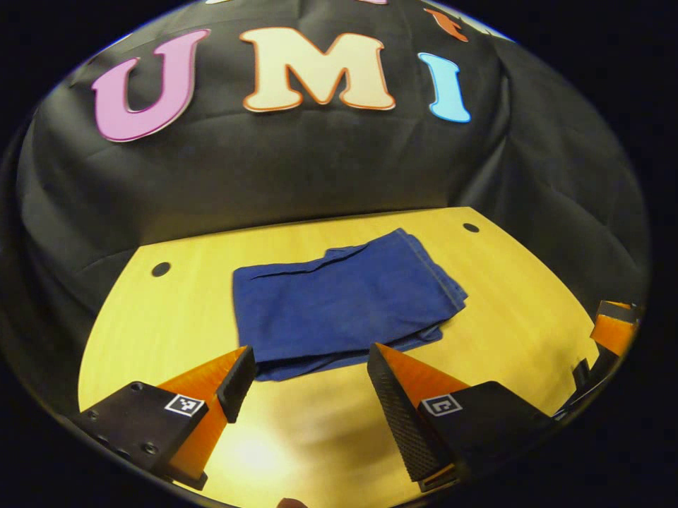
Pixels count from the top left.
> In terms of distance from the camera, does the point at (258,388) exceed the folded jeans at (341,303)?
no
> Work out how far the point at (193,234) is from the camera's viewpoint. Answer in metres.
0.458 m
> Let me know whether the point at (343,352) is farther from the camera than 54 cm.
no
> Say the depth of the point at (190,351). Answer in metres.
0.240 m
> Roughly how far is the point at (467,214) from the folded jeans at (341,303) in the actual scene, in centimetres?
54.7 cm
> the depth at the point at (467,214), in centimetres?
61.8 cm
